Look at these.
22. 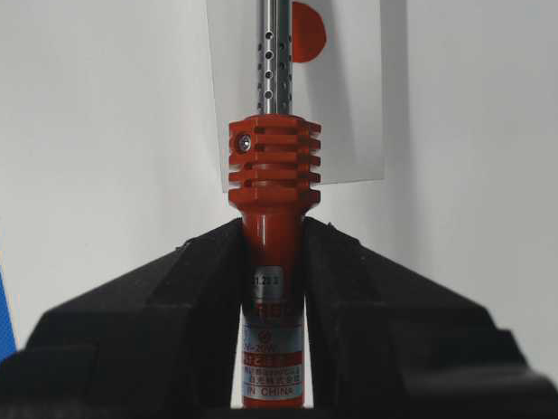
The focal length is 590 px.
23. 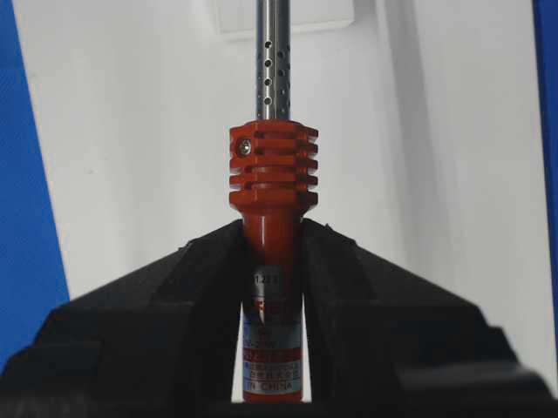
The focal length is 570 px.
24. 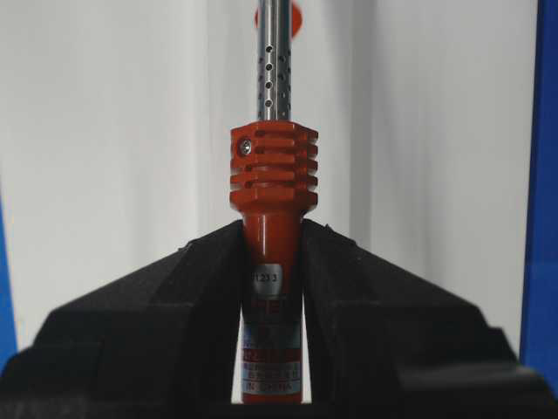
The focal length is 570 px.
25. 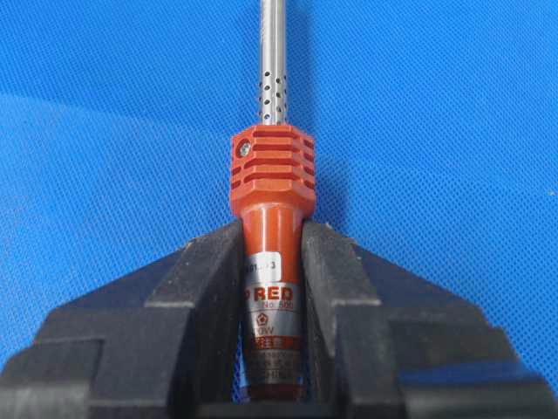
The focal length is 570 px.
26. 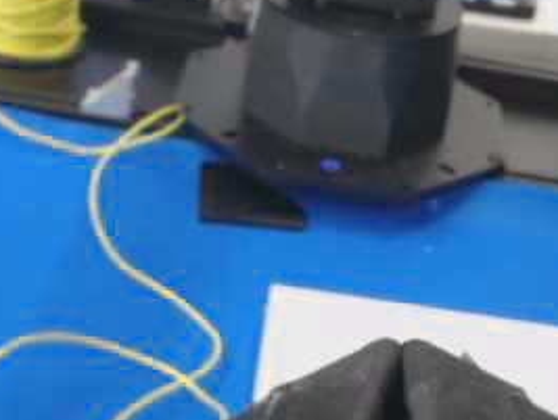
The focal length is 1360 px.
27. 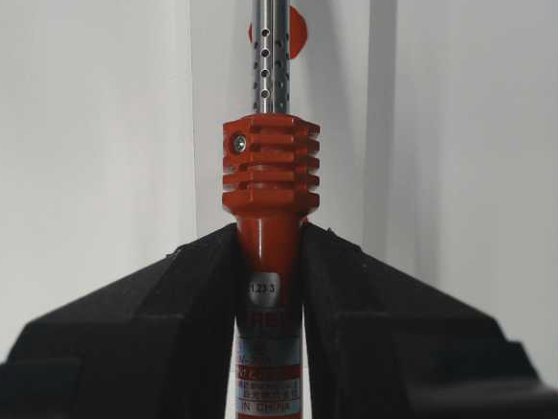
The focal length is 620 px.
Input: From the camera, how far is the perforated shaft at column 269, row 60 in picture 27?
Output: 156 mm
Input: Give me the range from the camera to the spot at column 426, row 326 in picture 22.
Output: 77 mm
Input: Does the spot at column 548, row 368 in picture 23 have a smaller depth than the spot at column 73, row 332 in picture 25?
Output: no
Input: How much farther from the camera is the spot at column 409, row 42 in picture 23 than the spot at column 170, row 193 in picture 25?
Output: 87 mm
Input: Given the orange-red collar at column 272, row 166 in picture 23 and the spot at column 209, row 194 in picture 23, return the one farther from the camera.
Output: the spot at column 209, row 194 in picture 23
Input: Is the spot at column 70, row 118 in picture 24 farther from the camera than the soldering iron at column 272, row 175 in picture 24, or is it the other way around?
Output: the spot at column 70, row 118 in picture 24
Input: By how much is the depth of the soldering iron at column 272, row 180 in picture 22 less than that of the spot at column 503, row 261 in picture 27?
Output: 84 mm
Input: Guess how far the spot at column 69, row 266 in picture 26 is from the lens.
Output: 685 mm
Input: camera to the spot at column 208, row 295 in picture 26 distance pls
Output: 677 mm
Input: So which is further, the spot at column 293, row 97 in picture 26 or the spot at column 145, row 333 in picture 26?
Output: the spot at column 293, row 97 in picture 26
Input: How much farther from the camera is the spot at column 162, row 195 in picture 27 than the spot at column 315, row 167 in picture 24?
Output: 57 mm
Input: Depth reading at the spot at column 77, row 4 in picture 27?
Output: 199 mm
